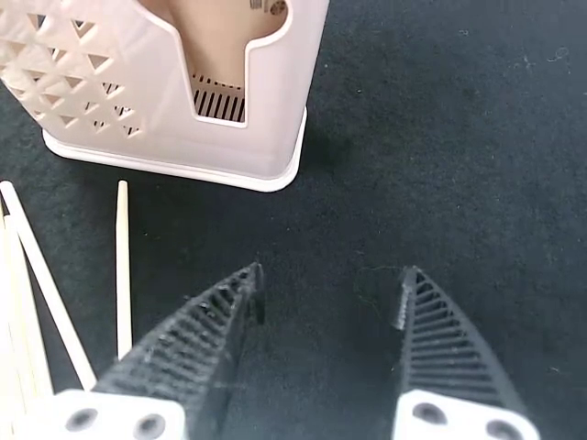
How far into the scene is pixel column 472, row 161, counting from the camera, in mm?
236 mm.
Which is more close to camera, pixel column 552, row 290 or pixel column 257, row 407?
Pixel column 257, row 407.
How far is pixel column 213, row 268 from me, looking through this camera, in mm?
205 mm.
